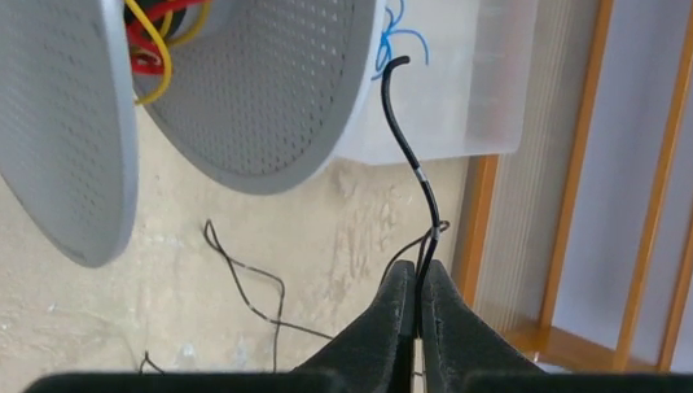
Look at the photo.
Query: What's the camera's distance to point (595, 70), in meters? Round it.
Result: The depth is 0.58 meters.
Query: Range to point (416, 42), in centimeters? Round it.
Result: 42 centimeters, roughly.
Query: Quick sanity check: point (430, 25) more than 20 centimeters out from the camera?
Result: yes
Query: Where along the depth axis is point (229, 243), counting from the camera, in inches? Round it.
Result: I'd say 14 inches.
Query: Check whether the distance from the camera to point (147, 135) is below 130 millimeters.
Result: no
